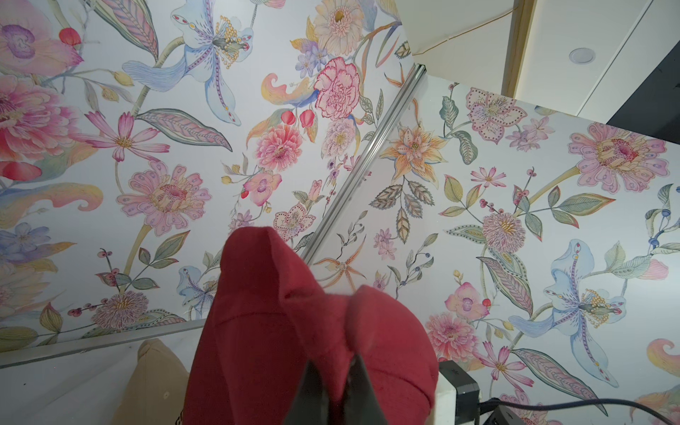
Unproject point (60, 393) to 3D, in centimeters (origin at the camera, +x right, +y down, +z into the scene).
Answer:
(-42.7, 27.0, 36.7)

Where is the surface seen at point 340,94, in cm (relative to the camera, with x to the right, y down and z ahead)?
(1.0, -28.6, 64.6)

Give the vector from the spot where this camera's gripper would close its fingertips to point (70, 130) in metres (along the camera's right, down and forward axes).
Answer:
(-0.365, -0.148, 0.231)

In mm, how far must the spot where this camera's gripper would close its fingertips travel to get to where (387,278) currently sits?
685

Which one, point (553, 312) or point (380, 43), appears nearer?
point (553, 312)

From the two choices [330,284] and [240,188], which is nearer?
[240,188]

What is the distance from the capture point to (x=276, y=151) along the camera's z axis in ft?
1.946

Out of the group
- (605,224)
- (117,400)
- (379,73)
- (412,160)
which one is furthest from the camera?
(412,160)

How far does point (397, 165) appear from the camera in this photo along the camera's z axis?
80.4cm

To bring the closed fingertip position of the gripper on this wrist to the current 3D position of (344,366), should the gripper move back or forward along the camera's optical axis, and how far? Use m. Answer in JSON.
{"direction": "back", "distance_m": 0.023}

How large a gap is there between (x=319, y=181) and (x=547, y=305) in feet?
2.131

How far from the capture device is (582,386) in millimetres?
498

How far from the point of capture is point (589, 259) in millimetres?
531

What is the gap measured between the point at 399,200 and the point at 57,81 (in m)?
0.742

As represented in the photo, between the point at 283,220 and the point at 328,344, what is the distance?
678 millimetres

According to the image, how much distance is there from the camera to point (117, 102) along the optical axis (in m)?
0.348

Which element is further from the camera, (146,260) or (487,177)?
(487,177)

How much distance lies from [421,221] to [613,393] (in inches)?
19.51

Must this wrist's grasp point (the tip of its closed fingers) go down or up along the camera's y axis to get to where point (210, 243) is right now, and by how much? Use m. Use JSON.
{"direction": "down", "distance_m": 0.033}

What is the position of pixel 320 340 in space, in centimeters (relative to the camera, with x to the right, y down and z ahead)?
(-0.5, 3.9, 7.5)

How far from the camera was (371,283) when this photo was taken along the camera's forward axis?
763 mm

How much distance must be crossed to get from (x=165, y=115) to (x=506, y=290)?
0.808 m

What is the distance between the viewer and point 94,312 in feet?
1.515

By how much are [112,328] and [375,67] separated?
2.857ft

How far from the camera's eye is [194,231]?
1.777ft

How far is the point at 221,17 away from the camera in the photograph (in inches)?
15.31

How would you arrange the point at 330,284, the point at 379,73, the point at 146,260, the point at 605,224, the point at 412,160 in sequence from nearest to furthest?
the point at 146,260, the point at 605,224, the point at 379,73, the point at 412,160, the point at 330,284
